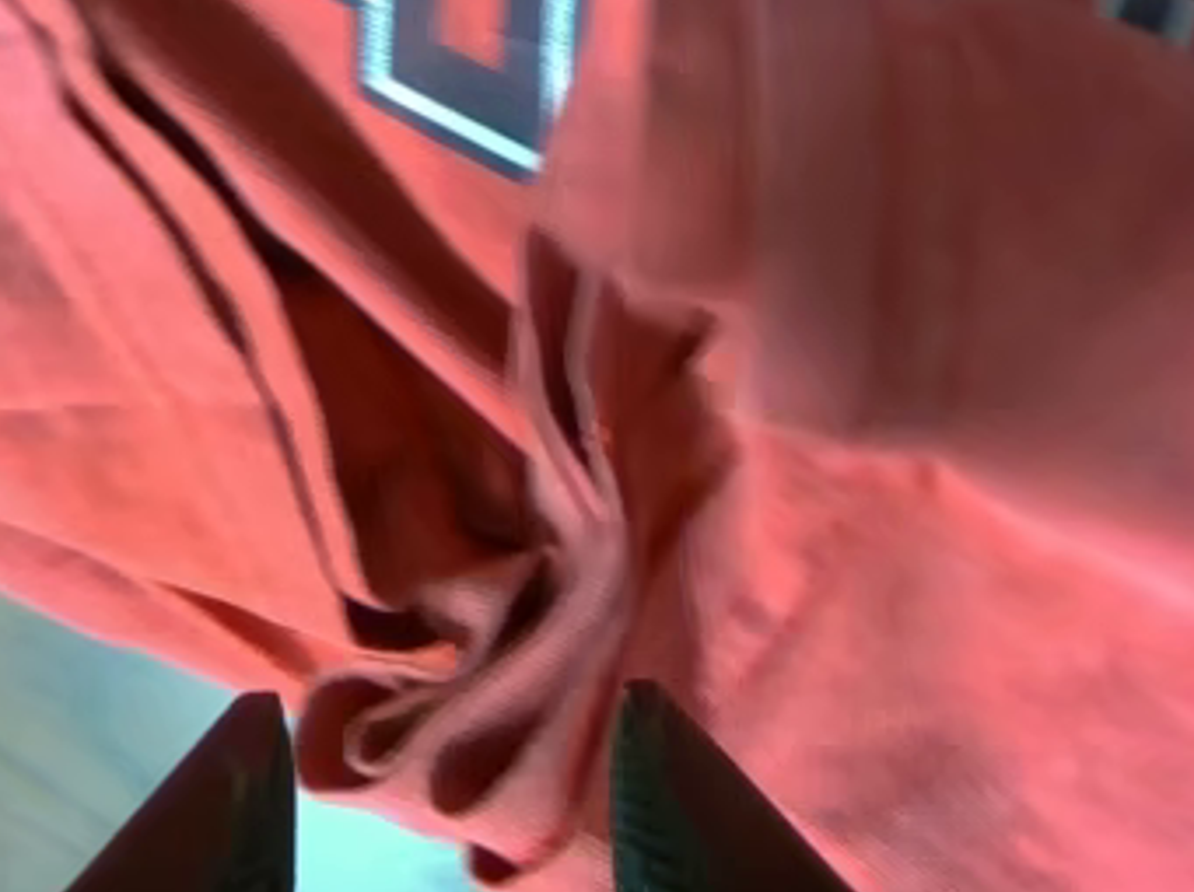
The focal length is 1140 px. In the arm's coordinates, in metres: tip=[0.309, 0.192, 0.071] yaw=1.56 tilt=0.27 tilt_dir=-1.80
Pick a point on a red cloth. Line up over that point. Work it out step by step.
Red cloth: pixel (964, 407)
Going straight down, the gripper lands at: (561, 481)
Offset right in the image ≈ 0.046 m
Offset up in the image ≈ 0.015 m
Image right, in the arm's axes = (cos(yaw), sin(yaw)) = (cos(1.56), sin(1.56)) = (0.011, 1.000)
Image up, in the arm's axes = (-sin(yaw), cos(yaw)) = (-1.000, 0.011)
Move = offset right × image right + offset up × image up = 0.046 × (0.011, 1.000) + 0.015 × (-1.000, 0.011) = (-0.014, 0.046) m
New position = tip + move = (0.309, 0.192) + (-0.014, 0.046) = (0.295, 0.238) m
Distance to move = √((-0.014)² + 0.046²) = 0.048 m
Lined up to begin with (within 0.02 m)? 0.048 ≥ 0.02, so no
